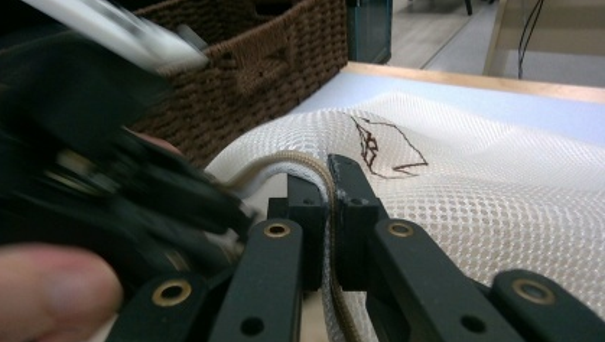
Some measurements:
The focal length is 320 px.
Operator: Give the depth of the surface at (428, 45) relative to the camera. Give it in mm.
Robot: ~2051 mm.
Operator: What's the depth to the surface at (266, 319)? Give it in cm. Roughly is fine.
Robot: ~6 cm.
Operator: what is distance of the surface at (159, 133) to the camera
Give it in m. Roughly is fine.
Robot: ~0.26 m.
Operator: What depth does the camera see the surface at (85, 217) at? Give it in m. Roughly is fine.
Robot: ~0.08 m.
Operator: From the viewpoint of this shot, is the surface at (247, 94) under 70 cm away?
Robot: Yes.
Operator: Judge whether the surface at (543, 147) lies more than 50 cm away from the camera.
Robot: No.
